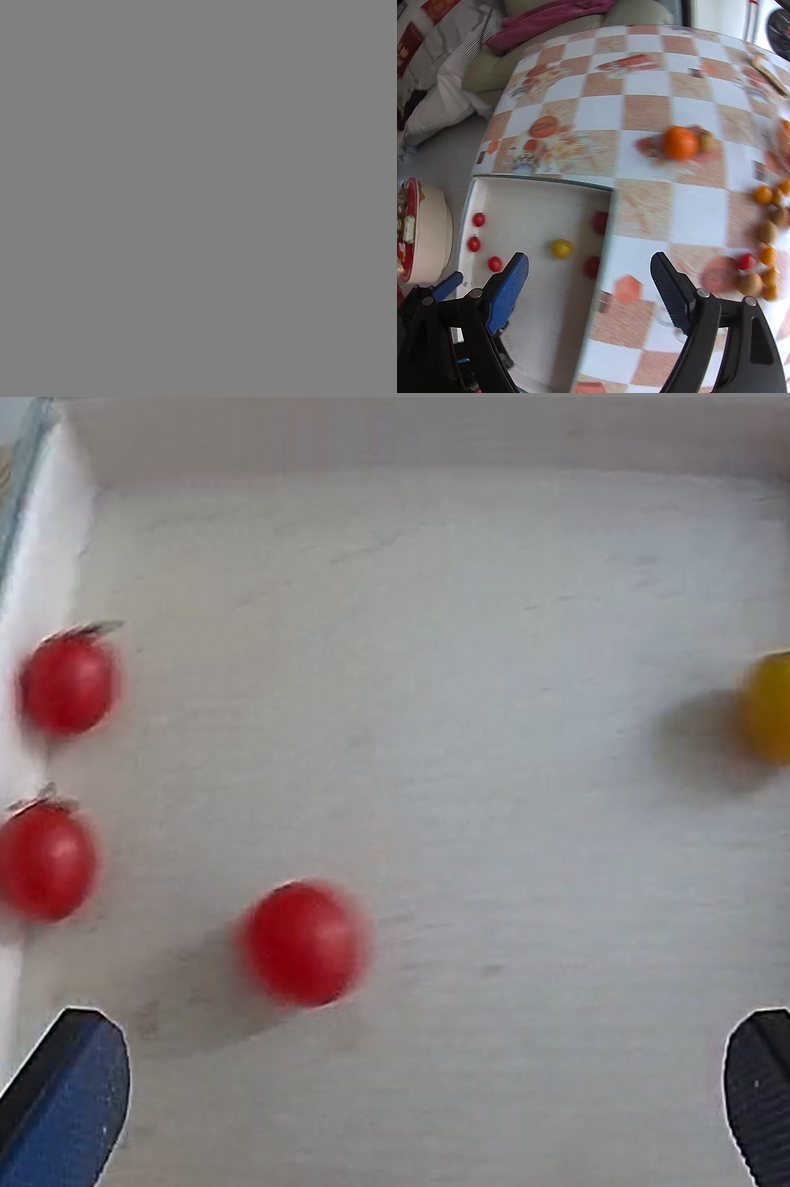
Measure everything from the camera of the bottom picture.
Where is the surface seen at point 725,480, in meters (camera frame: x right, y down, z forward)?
(0.076, -0.072, 0.196)

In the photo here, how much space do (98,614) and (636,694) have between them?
11.8 centimetres

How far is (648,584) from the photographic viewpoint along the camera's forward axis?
189 mm

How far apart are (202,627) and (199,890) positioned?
5.7 cm

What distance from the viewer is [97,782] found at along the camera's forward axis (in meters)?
0.186

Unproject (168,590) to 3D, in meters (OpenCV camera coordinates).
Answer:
(-0.051, -0.045, 0.198)

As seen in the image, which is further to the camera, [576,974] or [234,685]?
[234,685]

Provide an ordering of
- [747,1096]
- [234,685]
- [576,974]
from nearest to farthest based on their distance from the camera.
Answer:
[747,1096] < [576,974] < [234,685]

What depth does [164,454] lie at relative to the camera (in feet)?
0.654

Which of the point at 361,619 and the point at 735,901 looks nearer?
the point at 735,901

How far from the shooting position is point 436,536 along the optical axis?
0.644 ft

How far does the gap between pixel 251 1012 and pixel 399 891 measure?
36mm

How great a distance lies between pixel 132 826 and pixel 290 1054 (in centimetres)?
5.6

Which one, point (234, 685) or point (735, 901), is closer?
point (735, 901)

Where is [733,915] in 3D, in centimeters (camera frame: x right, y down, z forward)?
(6.4, 2.4, 16.6)

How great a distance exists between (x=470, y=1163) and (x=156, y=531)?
152mm

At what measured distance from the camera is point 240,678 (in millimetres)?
190

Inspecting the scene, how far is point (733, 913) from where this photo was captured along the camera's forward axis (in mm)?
166

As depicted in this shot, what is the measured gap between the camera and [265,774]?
183 millimetres

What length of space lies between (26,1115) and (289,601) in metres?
0.131

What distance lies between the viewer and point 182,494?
0.675 feet

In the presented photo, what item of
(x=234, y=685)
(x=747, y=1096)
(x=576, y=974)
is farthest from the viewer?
(x=234, y=685)

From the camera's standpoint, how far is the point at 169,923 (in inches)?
6.91
